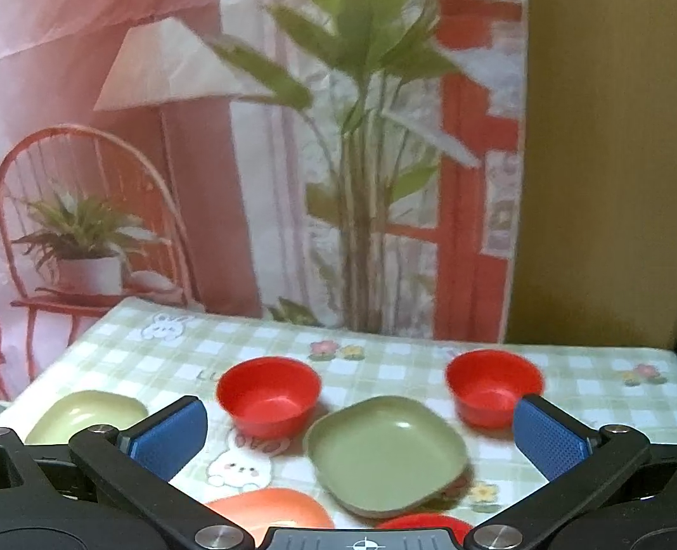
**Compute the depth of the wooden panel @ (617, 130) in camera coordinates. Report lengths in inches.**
21.2 inches from the camera.

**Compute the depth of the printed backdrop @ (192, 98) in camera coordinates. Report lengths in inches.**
24.1 inches from the camera.

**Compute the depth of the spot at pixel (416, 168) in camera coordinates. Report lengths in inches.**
24.3 inches from the camera.

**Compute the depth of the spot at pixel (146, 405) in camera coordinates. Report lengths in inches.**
21.7 inches from the camera.

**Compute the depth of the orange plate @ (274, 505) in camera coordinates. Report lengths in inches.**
15.4 inches from the camera.

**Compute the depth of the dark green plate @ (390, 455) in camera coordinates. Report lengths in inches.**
18.4 inches from the camera.

